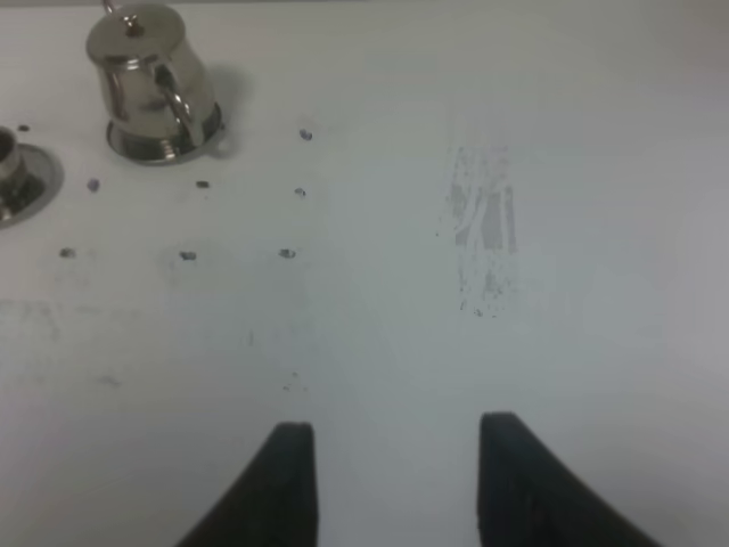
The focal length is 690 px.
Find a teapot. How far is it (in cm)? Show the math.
Position in the image: (147, 92)
Endpoints: (102, 90), (203, 67)
Size in pixels = √((203 - 102)² + (90 - 67)²) = 104 px
Real size ≈ 7.7 cm
Depth = focal length × real size / size in pixels = 690 × 7.7 / 104 = 51.1 cm
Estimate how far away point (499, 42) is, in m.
0.631
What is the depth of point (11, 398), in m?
0.424
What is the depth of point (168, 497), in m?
0.380
